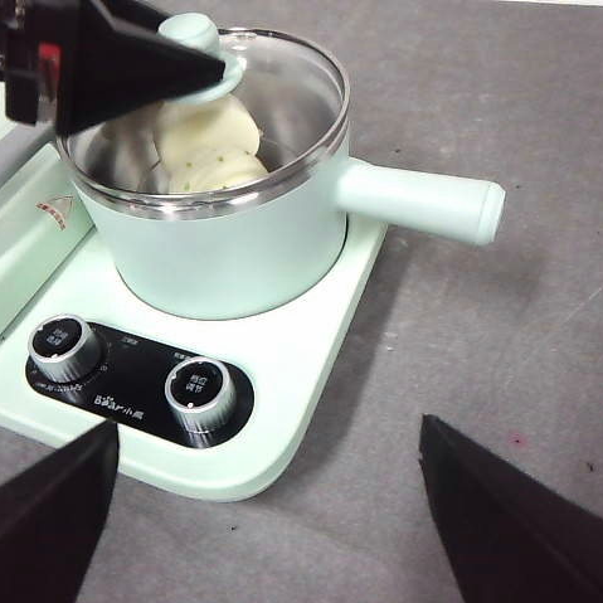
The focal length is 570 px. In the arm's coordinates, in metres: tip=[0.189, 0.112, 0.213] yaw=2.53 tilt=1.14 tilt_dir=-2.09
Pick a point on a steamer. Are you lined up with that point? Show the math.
Steamer: pixel (231, 251)
Where the gripper would land if it went straight down: below the picture
Error right in the picture ≈ -0.033 m
Error up in the picture ≈ 0.150 m
Picture right, in the arm's axes = (cos(yaw), sin(yaw)) = (cos(2.53), sin(2.53)) = (-0.819, 0.574)
Picture up, in the arm's axes = (-sin(yaw), cos(yaw)) = (-0.574, -0.819)
Move = error right * picture right + error up * picture up = -0.033 * (-0.819, 0.574) + 0.150 * (-0.574, -0.819) = (-0.059, -0.142) m
New position = tip + move = (0.189, 0.112) + (-0.059, -0.142) = (0.130, -0.030) m
Length of the move = sqrt((-0.059)^2 + (-0.142)^2) = 0.154 m
Lined up (within 0.02 m)? 0.154 >= 0.02, so no
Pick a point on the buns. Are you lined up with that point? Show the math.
Buns: pixel (213, 145)
Where the gripper would land if it went straight down: below the picture
Error right in the picture ≈ -0.045 m
Error up in the picture ≈ 0.231 m
Picture right, in the arm's axes = (cos(yaw), sin(yaw)) = (cos(2.53), sin(2.53)) = (-0.819, 0.574)
Picture up, in the arm's axes = (-sin(yaw), cos(yaw)) = (-0.574, -0.819)
Move = error right * picture right + error up * picture up = -0.045 * (-0.819, 0.574) + 0.231 * (-0.574, -0.819) = (-0.096, -0.215) m
New position = tip + move = (0.189, 0.112) + (-0.096, -0.215) = (0.093, -0.103) m
Length of the move = sqrt((-0.096)^2 + (-0.215)^2) = 0.235 m
Lined up (within 0.02 m)? 0.235 >= 0.02, so no
